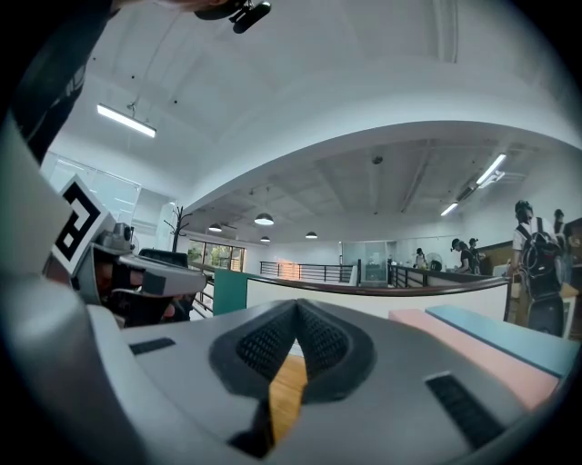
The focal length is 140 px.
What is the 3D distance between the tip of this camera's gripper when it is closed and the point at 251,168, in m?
1.67

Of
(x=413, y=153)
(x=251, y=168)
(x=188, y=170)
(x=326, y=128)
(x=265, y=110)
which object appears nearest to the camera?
(x=326, y=128)

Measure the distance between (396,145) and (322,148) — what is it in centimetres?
250.5

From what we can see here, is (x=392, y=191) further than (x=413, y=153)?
Yes

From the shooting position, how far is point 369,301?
0.63 meters

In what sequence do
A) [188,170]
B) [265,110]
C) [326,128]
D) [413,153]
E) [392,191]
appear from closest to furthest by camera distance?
1. [326,128]
2. [265,110]
3. [413,153]
4. [188,170]
5. [392,191]

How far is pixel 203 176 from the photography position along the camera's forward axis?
2.43 meters

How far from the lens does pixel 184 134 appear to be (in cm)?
207.9

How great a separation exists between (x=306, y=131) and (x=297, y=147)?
9.05 inches

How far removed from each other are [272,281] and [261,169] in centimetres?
119.6

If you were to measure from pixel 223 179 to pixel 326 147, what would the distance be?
5.075 ft

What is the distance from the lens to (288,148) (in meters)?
1.25

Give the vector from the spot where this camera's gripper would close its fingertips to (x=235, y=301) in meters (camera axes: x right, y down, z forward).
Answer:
(-0.564, 0.594, 1.010)

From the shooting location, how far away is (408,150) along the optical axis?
2292 millimetres

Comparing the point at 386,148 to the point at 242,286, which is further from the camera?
the point at 386,148

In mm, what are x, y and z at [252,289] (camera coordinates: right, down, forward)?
(-365, 476, 1035)

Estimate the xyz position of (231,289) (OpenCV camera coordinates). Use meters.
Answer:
(-0.625, 0.557, 1.173)

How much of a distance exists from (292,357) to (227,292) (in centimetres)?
101.0

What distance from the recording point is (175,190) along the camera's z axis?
8.301 feet

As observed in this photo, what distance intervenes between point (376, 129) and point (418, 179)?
11.634ft

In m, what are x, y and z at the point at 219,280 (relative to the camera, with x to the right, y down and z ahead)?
(-0.823, 0.525, 1.296)

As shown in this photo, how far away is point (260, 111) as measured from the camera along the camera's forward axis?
1792 millimetres

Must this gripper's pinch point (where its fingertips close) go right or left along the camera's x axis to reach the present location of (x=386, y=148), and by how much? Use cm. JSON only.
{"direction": "right", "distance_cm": 197.9}

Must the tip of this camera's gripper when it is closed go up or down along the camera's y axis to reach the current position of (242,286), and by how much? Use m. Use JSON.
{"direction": "down", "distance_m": 0.436}

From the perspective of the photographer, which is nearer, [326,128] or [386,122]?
[386,122]

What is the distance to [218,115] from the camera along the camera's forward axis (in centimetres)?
190.0

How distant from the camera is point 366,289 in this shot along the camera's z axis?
68.7 centimetres
